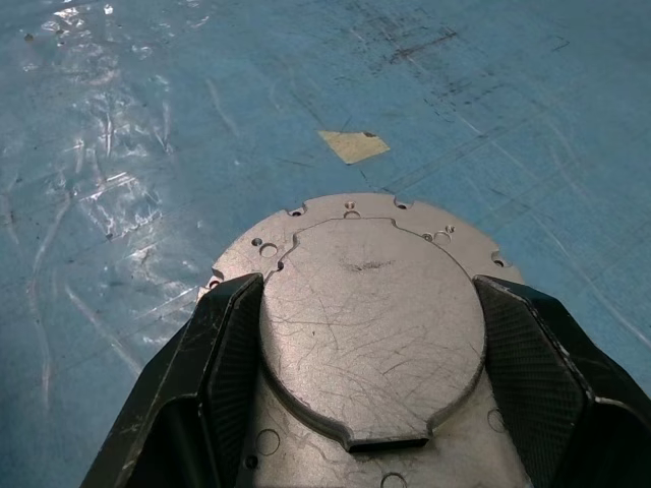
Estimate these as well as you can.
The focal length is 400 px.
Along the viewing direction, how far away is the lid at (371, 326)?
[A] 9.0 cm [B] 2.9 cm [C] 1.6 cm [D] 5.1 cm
A
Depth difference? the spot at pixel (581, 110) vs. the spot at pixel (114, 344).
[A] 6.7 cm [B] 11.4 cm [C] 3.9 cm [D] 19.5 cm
A
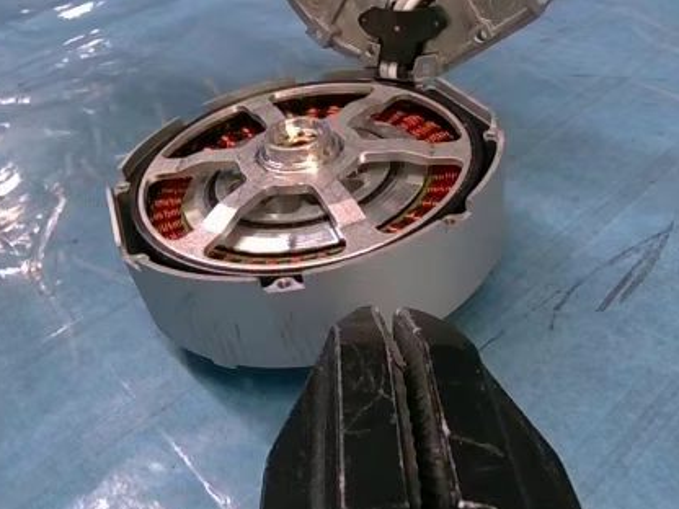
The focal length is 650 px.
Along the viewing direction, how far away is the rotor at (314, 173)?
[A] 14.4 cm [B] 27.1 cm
A
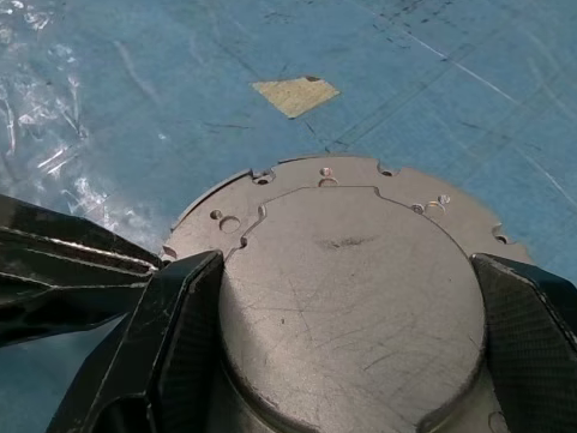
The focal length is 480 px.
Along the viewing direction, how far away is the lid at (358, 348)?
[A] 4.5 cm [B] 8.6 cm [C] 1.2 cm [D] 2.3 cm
B
